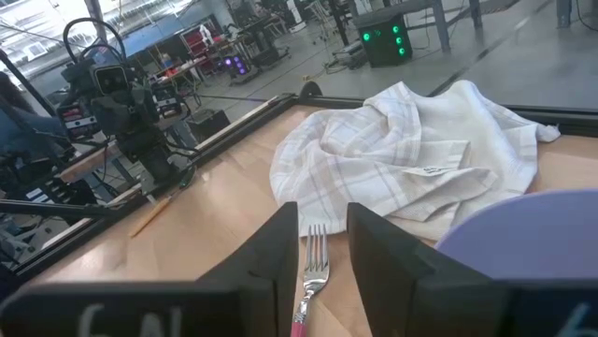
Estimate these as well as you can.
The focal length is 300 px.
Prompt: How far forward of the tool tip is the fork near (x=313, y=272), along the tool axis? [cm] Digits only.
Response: 15.1

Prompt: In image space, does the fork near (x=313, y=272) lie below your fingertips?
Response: yes

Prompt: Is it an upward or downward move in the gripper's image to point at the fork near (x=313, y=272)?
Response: down

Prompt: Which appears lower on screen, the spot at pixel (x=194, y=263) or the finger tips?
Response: the spot at pixel (x=194, y=263)

